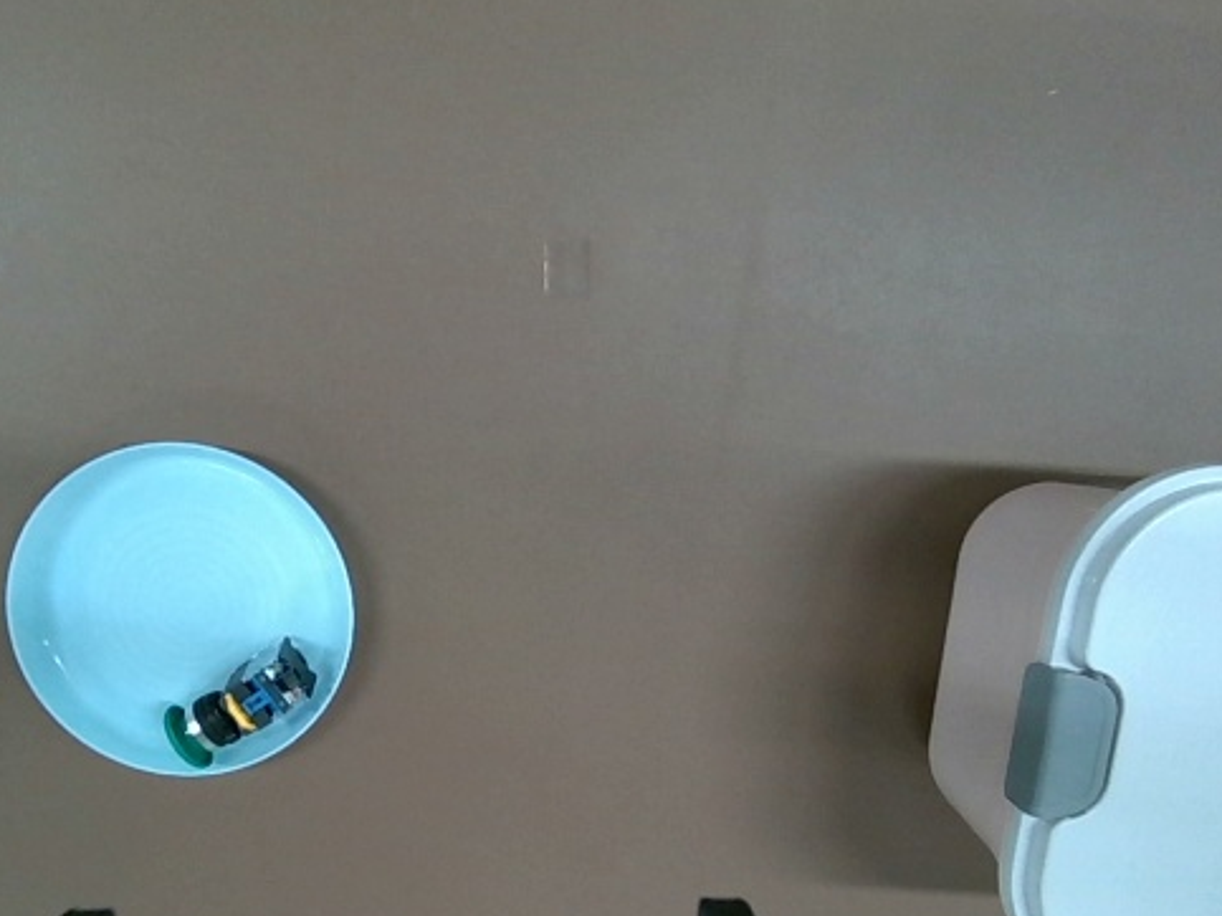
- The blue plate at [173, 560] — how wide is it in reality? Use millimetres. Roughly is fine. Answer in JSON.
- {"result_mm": 185}
